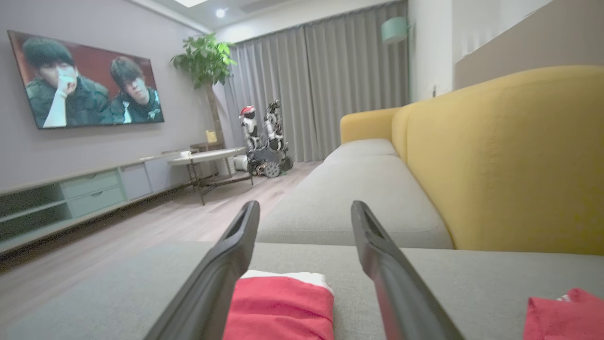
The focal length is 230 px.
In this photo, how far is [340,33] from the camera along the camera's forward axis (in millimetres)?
3290

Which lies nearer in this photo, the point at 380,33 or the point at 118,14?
the point at 118,14

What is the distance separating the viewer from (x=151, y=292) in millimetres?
400

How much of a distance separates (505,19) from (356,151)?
1.182m

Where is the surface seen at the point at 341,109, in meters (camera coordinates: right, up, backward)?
(0.591, 1.220, -3.570)

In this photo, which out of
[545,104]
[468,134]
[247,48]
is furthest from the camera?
[247,48]

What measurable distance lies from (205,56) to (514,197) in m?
3.631

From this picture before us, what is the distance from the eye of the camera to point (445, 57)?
1.608 meters

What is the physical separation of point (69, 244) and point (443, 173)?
244.0cm

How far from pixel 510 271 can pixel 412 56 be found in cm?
331.0

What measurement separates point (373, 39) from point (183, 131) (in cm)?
288.8

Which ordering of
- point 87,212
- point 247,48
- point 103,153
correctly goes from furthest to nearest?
point 247,48, point 103,153, point 87,212

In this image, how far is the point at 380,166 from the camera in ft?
3.971

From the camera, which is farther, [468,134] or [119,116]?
[119,116]

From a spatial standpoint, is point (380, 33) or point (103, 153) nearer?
point (103, 153)

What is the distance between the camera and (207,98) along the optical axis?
11.698 ft

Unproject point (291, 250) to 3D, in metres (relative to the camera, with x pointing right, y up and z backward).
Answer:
(-0.024, -0.129, -0.488)

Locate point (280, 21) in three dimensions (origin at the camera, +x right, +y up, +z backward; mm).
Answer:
(-331, 2485, -3403)

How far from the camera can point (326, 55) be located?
3.422 m

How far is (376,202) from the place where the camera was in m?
0.721

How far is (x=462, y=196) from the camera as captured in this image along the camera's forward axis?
21.26 inches

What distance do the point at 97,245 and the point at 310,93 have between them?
125.72 inches

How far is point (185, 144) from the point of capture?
3.138 m
